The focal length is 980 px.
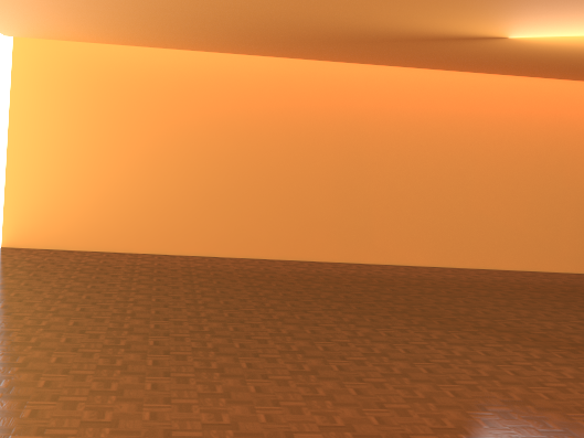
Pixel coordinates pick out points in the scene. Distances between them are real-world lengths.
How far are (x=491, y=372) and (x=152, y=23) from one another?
306cm

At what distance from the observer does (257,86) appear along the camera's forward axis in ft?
27.5

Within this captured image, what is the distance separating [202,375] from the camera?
424 centimetres

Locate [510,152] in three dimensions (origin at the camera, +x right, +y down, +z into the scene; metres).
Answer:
(1.96, -0.60, 8.73)

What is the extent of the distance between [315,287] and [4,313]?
7.88 feet

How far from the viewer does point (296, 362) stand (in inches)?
181

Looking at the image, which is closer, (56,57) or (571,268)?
(56,57)

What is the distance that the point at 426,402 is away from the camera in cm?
402

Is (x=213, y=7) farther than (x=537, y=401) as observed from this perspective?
Yes

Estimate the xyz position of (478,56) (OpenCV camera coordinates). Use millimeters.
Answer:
(1319, -1147, 6842)

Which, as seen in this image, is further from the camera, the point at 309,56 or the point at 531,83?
the point at 531,83

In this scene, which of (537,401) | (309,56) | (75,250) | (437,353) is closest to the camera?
(537,401)

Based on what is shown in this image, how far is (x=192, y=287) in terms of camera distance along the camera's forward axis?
669 cm

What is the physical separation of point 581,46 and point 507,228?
3164mm

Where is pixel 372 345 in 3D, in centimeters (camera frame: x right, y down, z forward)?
(42, 65, 509)

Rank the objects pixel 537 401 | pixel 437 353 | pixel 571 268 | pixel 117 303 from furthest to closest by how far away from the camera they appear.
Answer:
pixel 571 268, pixel 117 303, pixel 437 353, pixel 537 401

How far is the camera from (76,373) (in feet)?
13.6

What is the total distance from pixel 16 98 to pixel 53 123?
36 centimetres

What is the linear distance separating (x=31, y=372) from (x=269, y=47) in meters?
3.74

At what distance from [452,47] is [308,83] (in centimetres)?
226

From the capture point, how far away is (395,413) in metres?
3.83

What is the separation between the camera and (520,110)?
872cm

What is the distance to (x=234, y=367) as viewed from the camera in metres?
4.42
